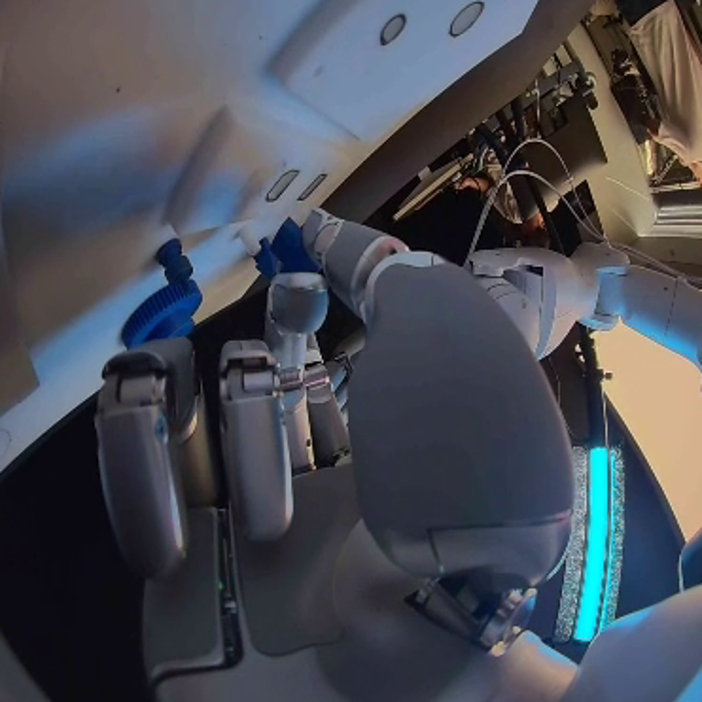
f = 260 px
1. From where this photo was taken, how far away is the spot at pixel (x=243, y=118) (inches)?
approximately 2.7 in
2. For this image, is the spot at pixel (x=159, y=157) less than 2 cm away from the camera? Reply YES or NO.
NO
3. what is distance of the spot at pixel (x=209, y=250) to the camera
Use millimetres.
approximately 140 mm
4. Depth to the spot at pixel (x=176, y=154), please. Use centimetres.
approximately 6.1 cm
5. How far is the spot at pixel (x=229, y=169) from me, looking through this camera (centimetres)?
approximately 8.5 cm
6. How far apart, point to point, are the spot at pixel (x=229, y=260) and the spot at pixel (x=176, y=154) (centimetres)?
approximately 12.4 cm
